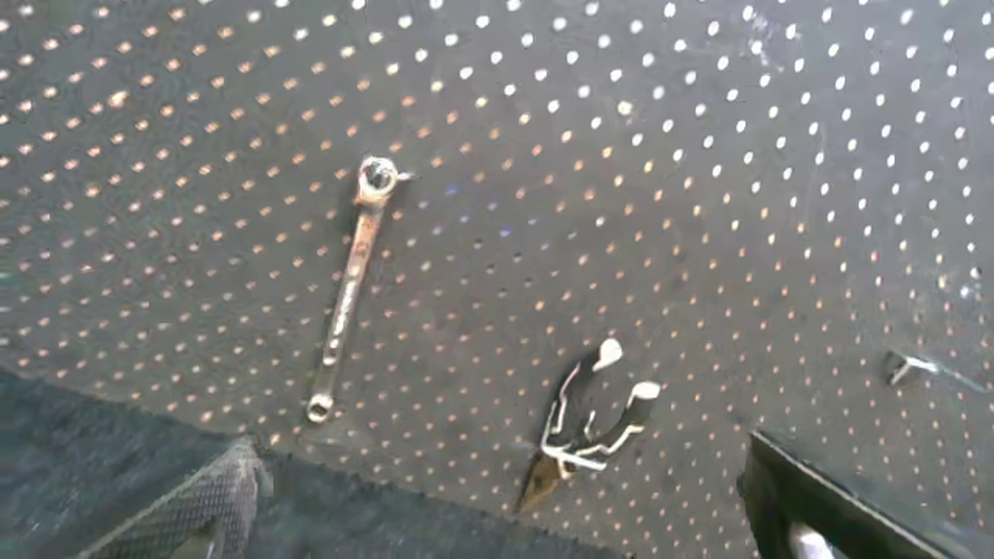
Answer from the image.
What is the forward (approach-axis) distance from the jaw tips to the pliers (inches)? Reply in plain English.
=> About 7.4 inches.
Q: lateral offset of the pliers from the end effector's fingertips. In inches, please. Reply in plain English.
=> Roughly 1.8 inches to the right.
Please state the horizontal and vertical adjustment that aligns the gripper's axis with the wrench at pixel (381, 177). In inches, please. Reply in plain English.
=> Approximately 2.9 inches to the left and 0.0 inches up.
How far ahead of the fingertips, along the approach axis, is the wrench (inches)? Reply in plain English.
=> It's 8.0 inches.
